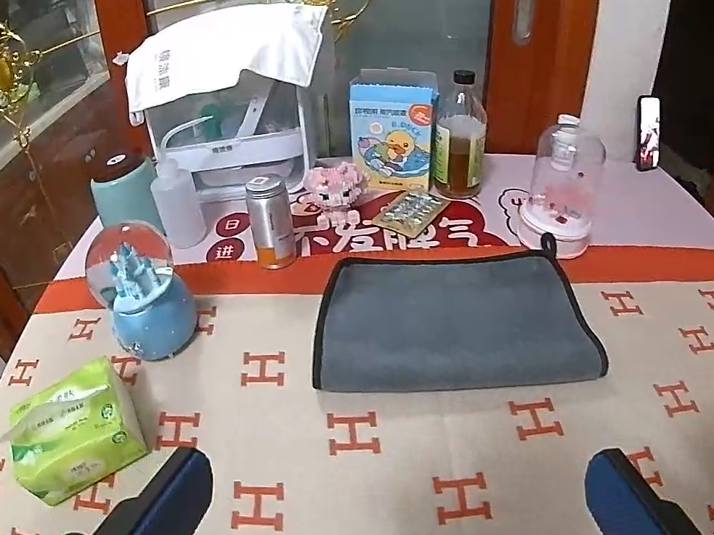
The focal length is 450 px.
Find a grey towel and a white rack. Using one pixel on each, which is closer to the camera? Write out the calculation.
Grey towel: at (455, 323), depth ~ 47.5 cm
White rack: at (229, 103), depth ~ 57.5 cm
Comparison: 47.5 < 57.5
Closer to the camera: grey towel
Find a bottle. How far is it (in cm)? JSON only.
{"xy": [461, 139], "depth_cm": 59.3}
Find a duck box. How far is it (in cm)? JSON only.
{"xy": [394, 131], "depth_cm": 61.4}
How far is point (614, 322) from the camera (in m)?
0.491
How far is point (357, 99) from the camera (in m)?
0.585
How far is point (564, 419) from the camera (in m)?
0.405
